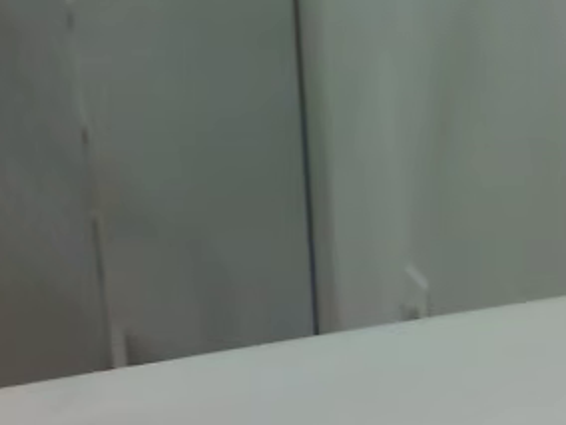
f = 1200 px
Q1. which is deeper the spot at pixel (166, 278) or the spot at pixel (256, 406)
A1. spot at pixel (166, 278)

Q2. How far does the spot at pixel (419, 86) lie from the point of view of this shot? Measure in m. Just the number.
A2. 1.37

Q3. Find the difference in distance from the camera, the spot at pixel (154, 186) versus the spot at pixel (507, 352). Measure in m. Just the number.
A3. 1.32

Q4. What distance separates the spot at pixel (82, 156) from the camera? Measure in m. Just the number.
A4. 2.04

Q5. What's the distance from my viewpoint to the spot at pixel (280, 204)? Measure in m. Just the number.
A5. 2.06

